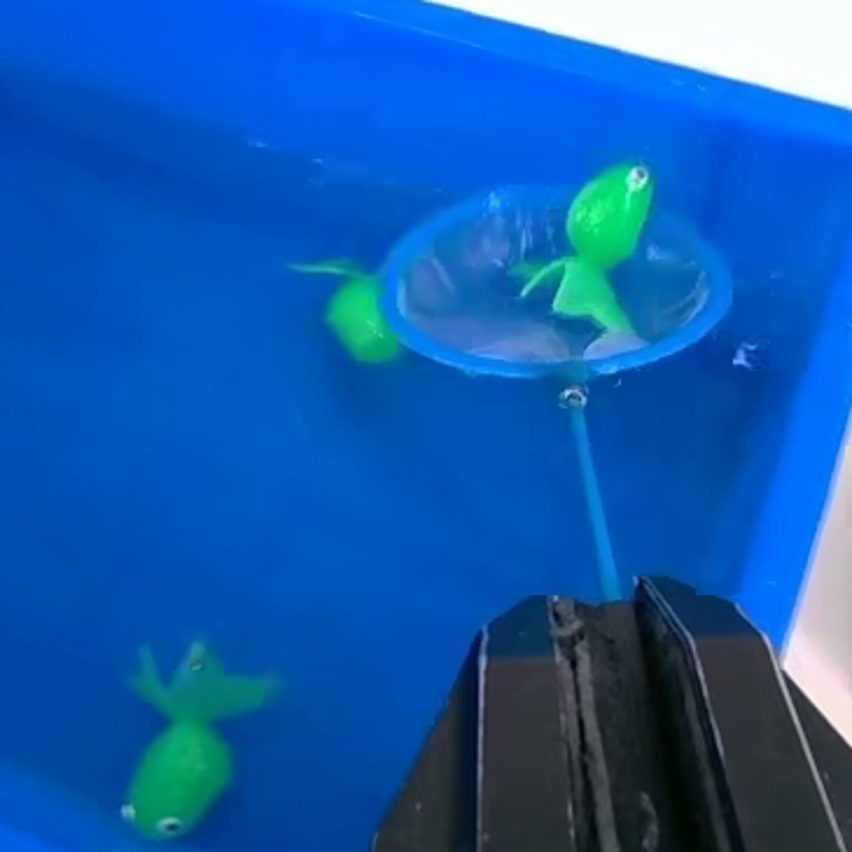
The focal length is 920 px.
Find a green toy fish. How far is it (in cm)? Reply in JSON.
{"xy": [185, 769], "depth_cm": 17.0}
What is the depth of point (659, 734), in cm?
7.1
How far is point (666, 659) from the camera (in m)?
0.074
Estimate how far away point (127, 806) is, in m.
0.172
